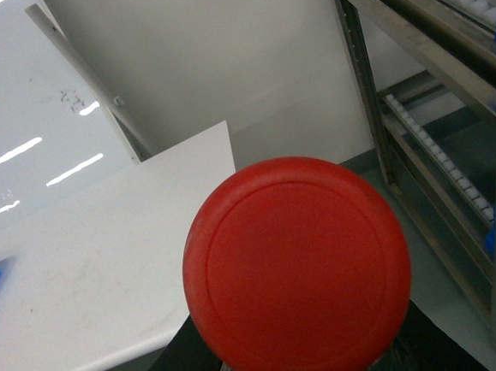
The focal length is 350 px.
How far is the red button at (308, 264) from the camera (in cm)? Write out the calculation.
Real size: about 4.3 cm
Endpoints: (182, 264), (410, 264)
Apparent size = 410 - 182 = 228 px
Depth = focal length * real size / apparent size = 350 * 4.3 / 228 = 6.6 cm
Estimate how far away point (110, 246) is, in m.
0.661
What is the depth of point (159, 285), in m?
0.535
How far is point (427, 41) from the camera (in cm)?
57.6
